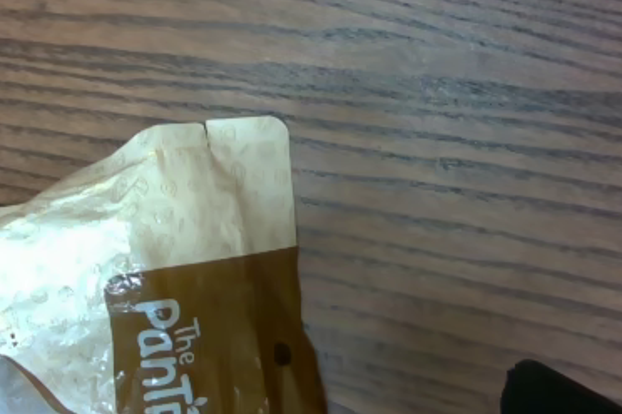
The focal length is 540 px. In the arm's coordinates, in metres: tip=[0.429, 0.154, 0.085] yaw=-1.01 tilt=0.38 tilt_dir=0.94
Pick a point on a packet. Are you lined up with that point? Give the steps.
Packet: pixel (101, 297)
Spot straight below the gripper: (281, 275)
Gap right in the image ≈ -0.050 m
Gap up in the image ≈ -0.003 m
Image right, in the arm's axes = (cos(yaw), sin(yaw)) = (cos(-1.01), sin(-1.01)) = (0.532, -0.847)
Image up, in the arm's axes = (-sin(yaw), cos(yaw)) = (0.847, 0.532)
Move = gap right × image right + gap up × image up = -0.050 × (0.532, -0.847) + (-0.003) × (0.847, 0.532) = (-0.029, 0.041) m
Goal = tip + move = (0.429, 0.154) + (-0.029, 0.041) = (0.400, 0.195) m
Distance to move = √((-0.029)² + 0.041²) = 0.050 m
Lined up (within 0.02 m)? 0.050 ≥ 0.02, so no
